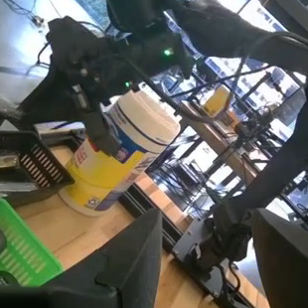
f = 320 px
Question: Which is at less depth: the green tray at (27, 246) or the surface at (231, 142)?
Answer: green tray at (27, 246)

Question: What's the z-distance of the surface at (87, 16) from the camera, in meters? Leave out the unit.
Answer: 4.295

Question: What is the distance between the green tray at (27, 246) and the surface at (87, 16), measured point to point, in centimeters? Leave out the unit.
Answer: 440.3

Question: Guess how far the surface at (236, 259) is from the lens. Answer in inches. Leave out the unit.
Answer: 23.1

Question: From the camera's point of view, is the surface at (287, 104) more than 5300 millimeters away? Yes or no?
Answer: No.

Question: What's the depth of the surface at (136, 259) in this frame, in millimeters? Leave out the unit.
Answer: 68

